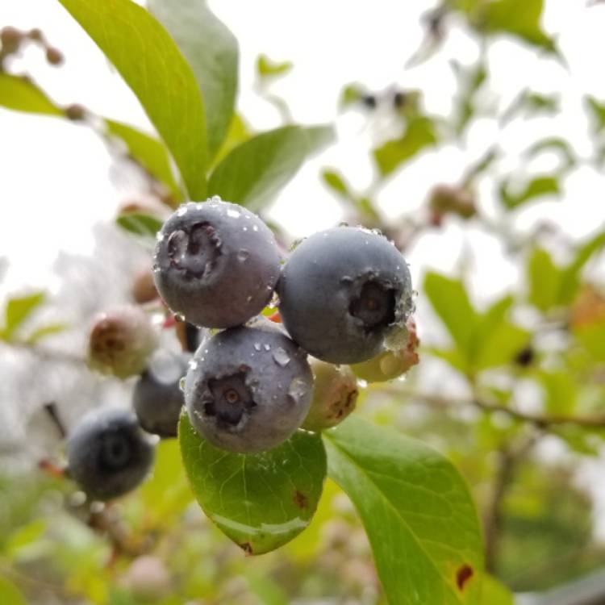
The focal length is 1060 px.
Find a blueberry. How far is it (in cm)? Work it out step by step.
Location: (345, 294)
Opposite edges: (316, 356), (373, 231)
Size in pixels = sqrt((373 - 316)^2 + (356 - 231)^2) = 137 px
Real size ≈ 1.5 cm
Depth = focal length * real size / size in pixels = 1060 * 1.5 / 137 = 11.6 cm
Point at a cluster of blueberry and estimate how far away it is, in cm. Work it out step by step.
Location: (247, 344)
Opposite edges: (68, 444), (402, 257)
Size in pixels = sqrt((402 - 68)^2 + (444 - 257)^2) = 383 px
Real size ≈ 4.3 cm
Depth = focal length * real size / size in pixels = 1060 * 4.3 / 383 = 11.9 cm
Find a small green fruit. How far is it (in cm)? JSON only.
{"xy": [331, 395], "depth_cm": 12.7}
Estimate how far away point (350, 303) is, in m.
0.12
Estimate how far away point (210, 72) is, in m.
0.16
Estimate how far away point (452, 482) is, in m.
0.15
